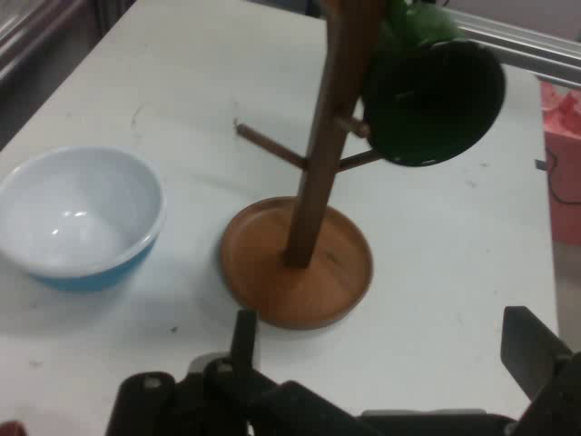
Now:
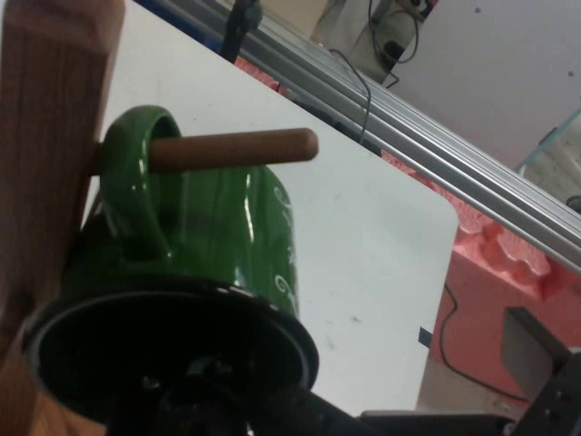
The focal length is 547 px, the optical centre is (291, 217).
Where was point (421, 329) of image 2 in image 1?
[536, 160]
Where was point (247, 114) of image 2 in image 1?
hidden
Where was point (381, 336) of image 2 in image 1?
[507, 171]
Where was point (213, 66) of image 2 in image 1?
[310, 26]
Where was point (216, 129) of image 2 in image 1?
hidden
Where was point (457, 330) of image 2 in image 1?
[560, 204]
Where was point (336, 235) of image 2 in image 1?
hidden
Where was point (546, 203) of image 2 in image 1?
out of view
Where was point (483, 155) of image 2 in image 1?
[541, 35]
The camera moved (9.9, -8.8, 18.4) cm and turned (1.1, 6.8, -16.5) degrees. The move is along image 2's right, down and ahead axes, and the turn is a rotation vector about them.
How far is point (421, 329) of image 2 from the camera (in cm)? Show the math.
Same point in image 1: (536, 160)
Lens distortion: small
Corrected for the turn = (536, 160) rotated by (-1.1, -6.8, 16.5) degrees = (467, 232)
Disparity in y = 232 - 329 = -97 px
Pixels from centre = 232 - 217 = 15 px
Depth = (focal length · move down - pixels from centre · move ahead) / disparity = (547 · (-8.8) - 15 · 18.4) / (-97) = (-4813.6 - 276) / (-97) = -5089.6 / (-97) = 52.5 cm
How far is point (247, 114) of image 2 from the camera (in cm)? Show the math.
Same point in image 1: hidden, so can't triangulate
Depth ≈ 61.8 cm
